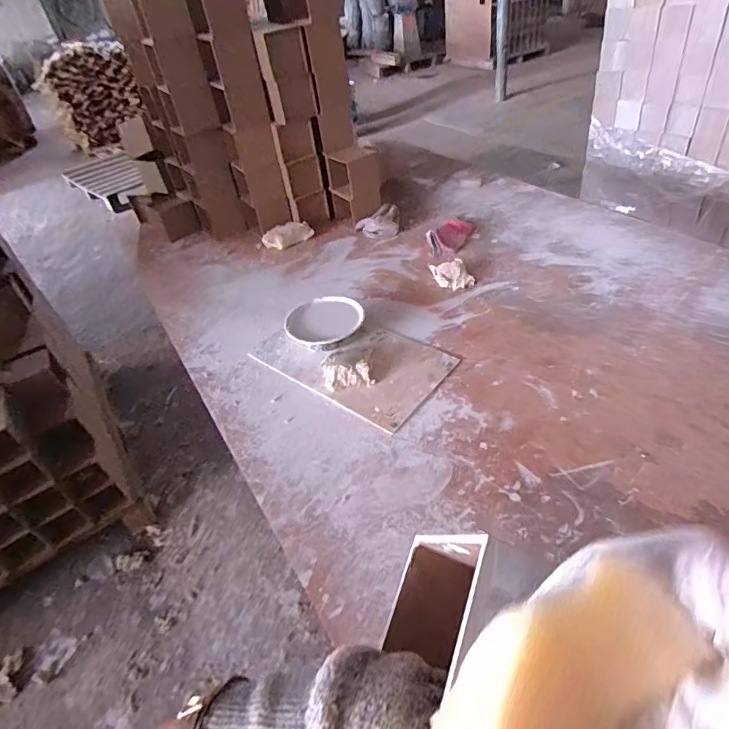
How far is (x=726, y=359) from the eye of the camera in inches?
33.14

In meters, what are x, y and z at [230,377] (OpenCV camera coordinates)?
(-0.280, 0.023, 1.033)

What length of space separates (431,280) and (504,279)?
0.597ft

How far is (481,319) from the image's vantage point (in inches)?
42.04

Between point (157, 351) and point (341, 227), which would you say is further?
point (157, 351)

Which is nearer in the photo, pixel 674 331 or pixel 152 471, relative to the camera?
pixel 674 331

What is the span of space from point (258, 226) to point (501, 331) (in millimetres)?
863

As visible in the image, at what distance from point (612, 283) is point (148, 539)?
1583mm

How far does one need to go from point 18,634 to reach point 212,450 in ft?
2.368

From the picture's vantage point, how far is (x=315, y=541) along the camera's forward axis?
0.730 metres

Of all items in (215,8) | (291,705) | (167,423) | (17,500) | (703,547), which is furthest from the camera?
(167,423)

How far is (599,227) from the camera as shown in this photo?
4.202 ft

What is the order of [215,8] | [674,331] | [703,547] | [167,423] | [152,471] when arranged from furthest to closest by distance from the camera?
[167,423], [152,471], [215,8], [674,331], [703,547]

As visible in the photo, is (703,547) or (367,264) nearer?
(703,547)

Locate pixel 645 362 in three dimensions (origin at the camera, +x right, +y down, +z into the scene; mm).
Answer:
(536, -5, 875)

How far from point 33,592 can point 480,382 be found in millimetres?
1484

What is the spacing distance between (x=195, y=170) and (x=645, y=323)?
1.297m

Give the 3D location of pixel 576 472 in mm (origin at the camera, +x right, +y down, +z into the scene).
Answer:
(334, 167, 741)

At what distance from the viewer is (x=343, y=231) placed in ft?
4.896

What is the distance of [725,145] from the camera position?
5.589ft

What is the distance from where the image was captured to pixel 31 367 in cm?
140.9

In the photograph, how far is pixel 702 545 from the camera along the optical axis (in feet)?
0.545

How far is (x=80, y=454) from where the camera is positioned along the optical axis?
4.683 feet
